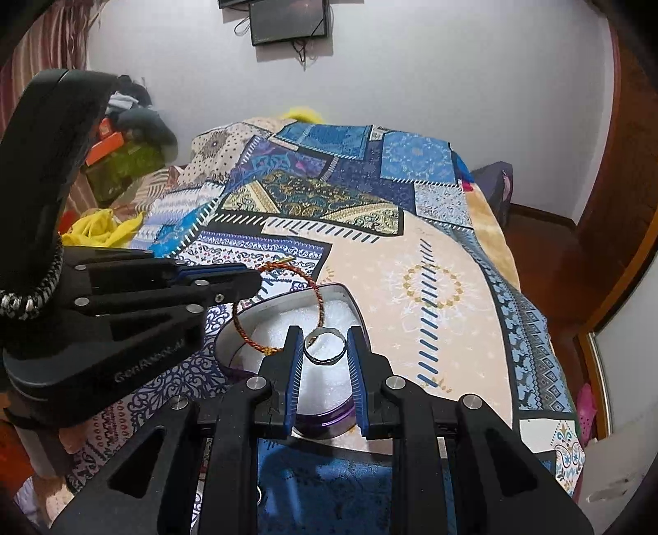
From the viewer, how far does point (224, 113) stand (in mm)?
1241

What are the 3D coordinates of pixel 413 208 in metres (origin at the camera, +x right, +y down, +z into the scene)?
(0.191, -0.129, 0.485)

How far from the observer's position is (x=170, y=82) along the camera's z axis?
3.509 ft

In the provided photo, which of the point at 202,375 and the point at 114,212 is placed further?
the point at 114,212

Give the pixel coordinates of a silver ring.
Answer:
(324, 348)

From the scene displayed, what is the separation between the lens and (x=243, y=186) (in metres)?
0.346

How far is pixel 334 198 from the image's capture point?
0.323 meters

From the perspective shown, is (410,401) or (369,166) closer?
(410,401)

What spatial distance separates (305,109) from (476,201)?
1.101 m

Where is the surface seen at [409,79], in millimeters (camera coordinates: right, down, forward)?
(455, -981, 965)

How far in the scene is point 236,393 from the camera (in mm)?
71

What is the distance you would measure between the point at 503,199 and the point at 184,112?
6.417 ft

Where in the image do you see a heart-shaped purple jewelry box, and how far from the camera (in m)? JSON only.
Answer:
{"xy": [324, 416], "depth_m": 0.109}

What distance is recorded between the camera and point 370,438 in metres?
0.065

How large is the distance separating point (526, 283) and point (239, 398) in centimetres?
140.9

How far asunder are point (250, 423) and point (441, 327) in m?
0.157

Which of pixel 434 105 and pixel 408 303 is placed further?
pixel 434 105

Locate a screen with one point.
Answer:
(287,20)

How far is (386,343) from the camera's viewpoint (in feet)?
0.559

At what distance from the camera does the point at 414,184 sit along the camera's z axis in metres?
0.544
